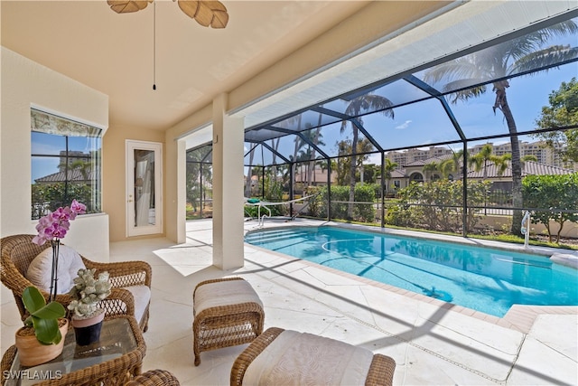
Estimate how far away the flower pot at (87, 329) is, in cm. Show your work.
Opposite edges: (102, 308), (77, 345)
Actual span ≈ 22.3 cm
Span in the image = sqrt((102 - 77)^2 + (345 - 308)^2) = 45 px
Focal length ≈ 270 px
Depth = focal length * actual span / span in the image = 270 * 22.3 / 45 = 133.8 cm
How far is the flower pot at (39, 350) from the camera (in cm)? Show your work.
Opposite edges: (15, 341), (67, 331)
Actual span ≈ 23.6 cm
Span in the image = sqrt((67 - 15)^2 + (341 - 331)^2) = 53 px
Depth = focal length * actual span / span in the image = 270 * 23.6 / 53 = 120.2 cm
